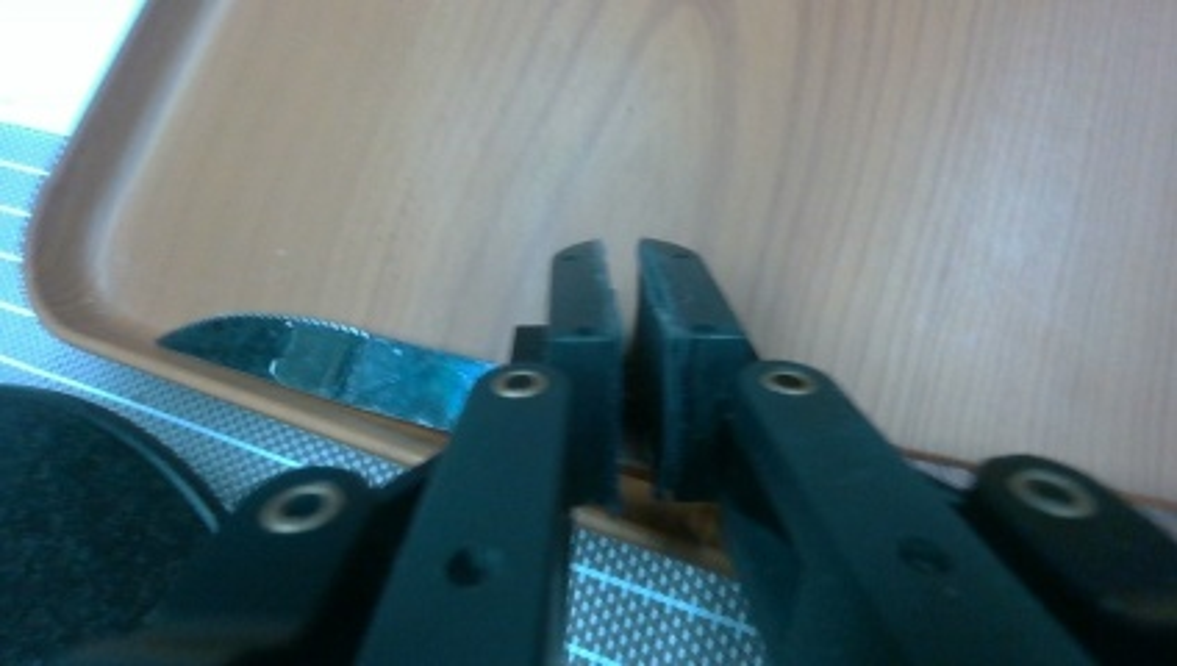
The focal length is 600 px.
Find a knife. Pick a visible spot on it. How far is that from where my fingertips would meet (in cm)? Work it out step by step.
Where the fingertips would meet: pixel (615, 307), depth ≈ 10.8 cm
Knife: pixel (390, 378), depth ≈ 11.6 cm
Ahead = object depth − fingertip depth = 11.6 − 10.8 = 0.8 cm
Right of the fingertips ≈ -4.3 cm
Down from the fingertips ≈ 1.3 cm
Distance = √(ahead² + right² + down²) = √(0.8² + (-4.3)² + 1.3²) = 4.6 cm
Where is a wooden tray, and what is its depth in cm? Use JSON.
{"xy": [345, 159], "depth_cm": 13.9}
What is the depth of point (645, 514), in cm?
9.3
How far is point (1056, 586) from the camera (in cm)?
5.0
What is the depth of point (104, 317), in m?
0.14
